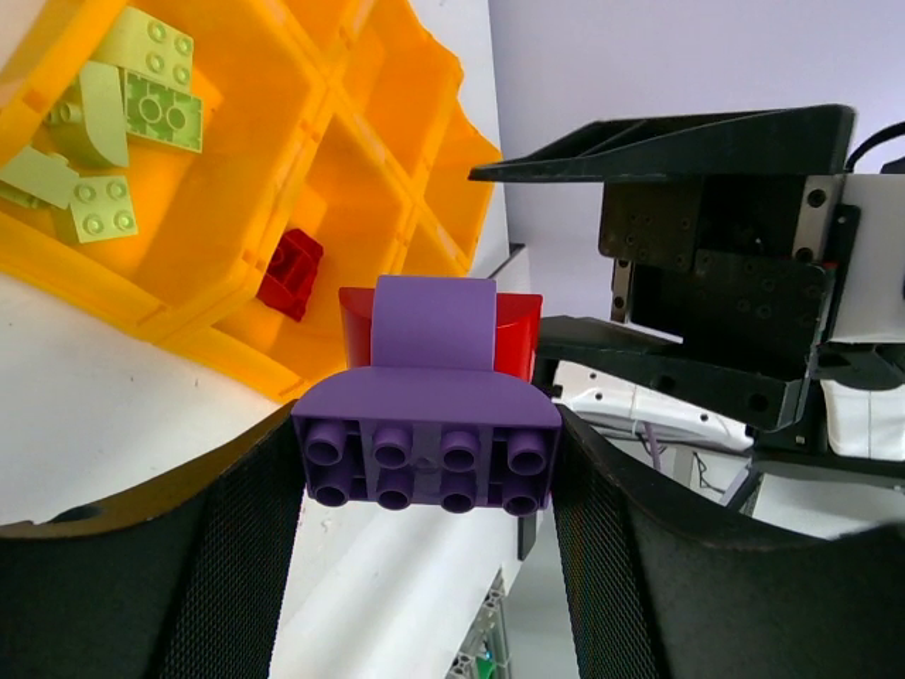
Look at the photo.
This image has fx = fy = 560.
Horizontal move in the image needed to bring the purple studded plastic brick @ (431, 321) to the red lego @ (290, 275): left.
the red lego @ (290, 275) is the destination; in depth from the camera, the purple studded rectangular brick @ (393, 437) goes farther
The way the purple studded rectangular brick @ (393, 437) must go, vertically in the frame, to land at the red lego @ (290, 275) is up.
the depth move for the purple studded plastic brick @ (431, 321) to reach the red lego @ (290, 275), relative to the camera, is farther
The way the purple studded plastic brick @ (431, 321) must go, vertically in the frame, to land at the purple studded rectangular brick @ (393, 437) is down.
